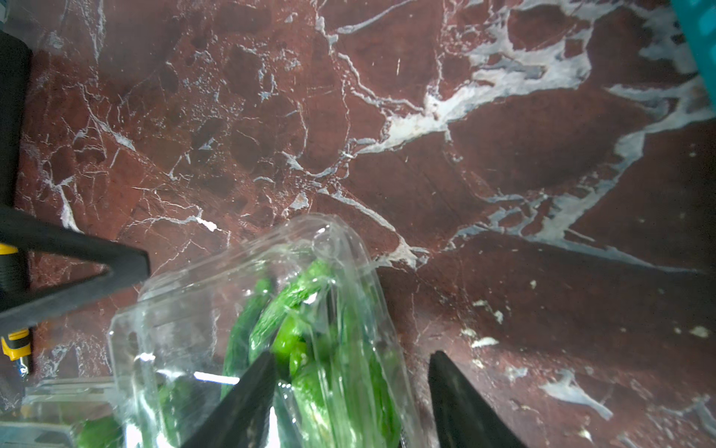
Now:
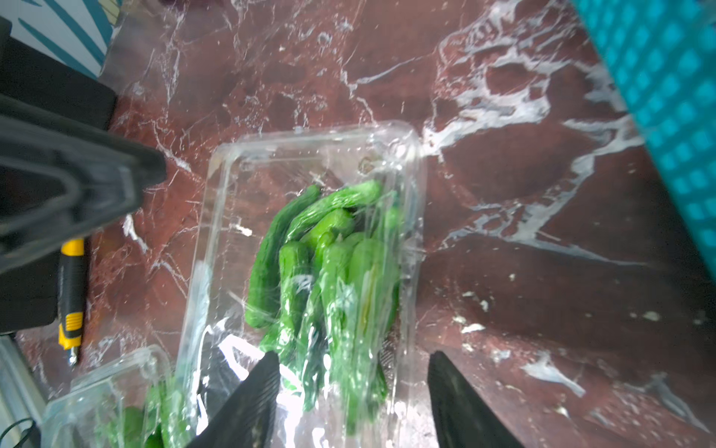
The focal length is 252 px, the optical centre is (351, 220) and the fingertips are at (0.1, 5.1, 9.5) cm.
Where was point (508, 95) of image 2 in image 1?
[537, 50]
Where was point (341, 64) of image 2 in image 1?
[315, 7]
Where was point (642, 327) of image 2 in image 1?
[686, 344]
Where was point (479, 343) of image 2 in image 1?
[491, 359]
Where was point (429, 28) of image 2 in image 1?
out of view
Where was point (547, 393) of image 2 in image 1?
[568, 415]
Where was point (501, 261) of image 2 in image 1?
[520, 265]
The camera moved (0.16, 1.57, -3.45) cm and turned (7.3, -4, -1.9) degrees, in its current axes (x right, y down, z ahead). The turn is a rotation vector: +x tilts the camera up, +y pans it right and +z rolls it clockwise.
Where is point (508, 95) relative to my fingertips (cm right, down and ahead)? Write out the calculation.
Same point in image 1: (537, 50)
Lens distortion: small
With the camera's turn undone = (537, 50) rotated by (-7.3, 4, 1.9) degrees = (555, 92)
Shift in x = 555 - 508 = 47 px
Pixels from centre = 555 - 351 = 204 px
Depth = (focal length * move right - pixels from centre * move ahead) / shift = (252 * 0.16 - 204 * (-3.45)) / 47 = (40.32 - (-703.8)) / 47 = 744.12 / 47 = 15.8 cm
Right of the camera: about 9.9 cm
Down from the camera: about -7.4 cm
Offset = (right, down, depth) - fingertips = (9.9, -7.4, 15.8) - (0.1, 5.1, 9.5) = (9.8, -12.5, 6.3) cm
Between the fingers? no
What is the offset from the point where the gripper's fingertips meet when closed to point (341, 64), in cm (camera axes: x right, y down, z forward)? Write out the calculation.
Same point in image 1: (315, 7)
Lens distortion: small
With the camera's turn undone = (315, 7) rotated by (-7.3, 4, 1.9) degrees = (341, 57)
Shift in y = 57 - 64 = -7 px, too small to triangulate
Depth by eye: about 21.2 cm
Right of the camera: about -0.9 cm
Down from the camera: about -12.2 cm
Offset = (right, down, depth) - fingertips = (-0.9, -12.2, 21.2) - (0.1, 5.1, 9.5) = (-1.0, -17.3, 11.7) cm
Between the fingers? no
